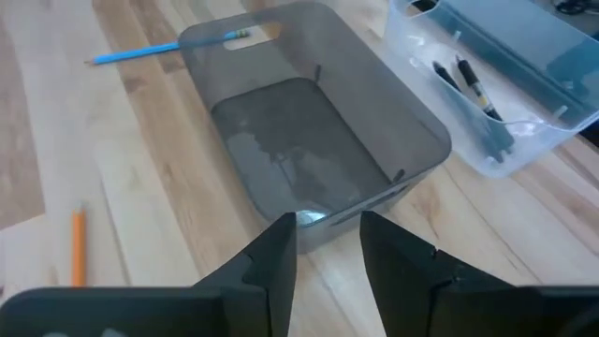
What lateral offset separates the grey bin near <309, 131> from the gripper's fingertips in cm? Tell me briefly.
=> 0.2 cm to the left, roughly.
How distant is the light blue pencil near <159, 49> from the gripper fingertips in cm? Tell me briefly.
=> About 33.4 cm from the light blue pencil near <159, 49>.
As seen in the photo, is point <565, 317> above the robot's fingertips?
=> No.
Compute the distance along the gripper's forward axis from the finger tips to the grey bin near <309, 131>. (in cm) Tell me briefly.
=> Around 20.0 cm forward.
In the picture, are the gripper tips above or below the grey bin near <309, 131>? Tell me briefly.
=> In the picture, the gripper tips are below the grey bin near <309, 131>.
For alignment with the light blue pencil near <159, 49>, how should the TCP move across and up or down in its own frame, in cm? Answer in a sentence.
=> Aligning the claw with the light blue pencil near <159, 49> in the end effector's frame takes 17.2 cm to the left and 6.4 cm up.
